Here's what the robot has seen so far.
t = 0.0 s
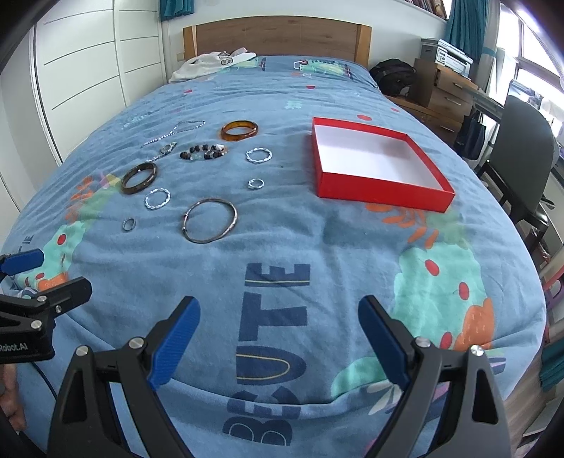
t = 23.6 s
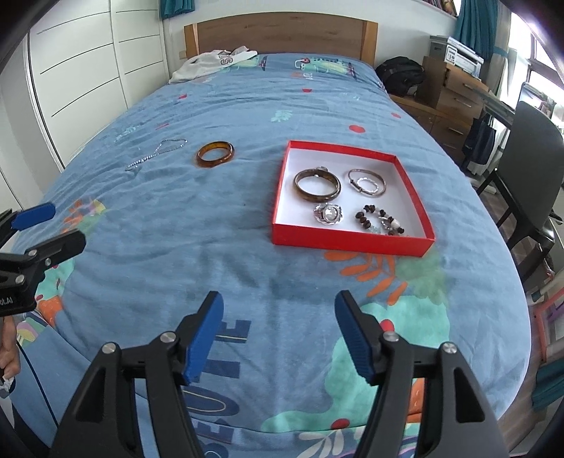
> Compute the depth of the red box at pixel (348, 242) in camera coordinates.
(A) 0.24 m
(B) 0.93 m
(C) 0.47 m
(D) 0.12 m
A
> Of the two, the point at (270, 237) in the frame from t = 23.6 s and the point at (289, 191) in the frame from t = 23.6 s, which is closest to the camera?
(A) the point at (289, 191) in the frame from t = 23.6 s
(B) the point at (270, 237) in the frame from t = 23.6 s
B
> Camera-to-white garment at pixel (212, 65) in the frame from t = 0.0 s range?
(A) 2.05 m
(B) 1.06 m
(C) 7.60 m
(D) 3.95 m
B
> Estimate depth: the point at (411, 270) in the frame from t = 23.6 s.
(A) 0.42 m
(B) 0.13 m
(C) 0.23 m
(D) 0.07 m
C
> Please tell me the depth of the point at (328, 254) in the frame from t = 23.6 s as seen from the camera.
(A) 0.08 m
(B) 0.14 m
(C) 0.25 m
C
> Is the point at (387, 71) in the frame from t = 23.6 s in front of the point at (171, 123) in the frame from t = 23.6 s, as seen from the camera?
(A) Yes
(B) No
B
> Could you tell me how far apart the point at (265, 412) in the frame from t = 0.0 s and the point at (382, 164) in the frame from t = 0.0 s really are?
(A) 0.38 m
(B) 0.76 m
A
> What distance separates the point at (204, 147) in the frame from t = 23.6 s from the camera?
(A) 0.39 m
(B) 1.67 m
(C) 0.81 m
A
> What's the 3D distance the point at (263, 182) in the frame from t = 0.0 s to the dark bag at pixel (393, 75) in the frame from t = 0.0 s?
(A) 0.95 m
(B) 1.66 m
B
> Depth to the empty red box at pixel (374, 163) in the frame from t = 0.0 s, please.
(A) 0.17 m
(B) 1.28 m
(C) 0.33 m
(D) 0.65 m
C
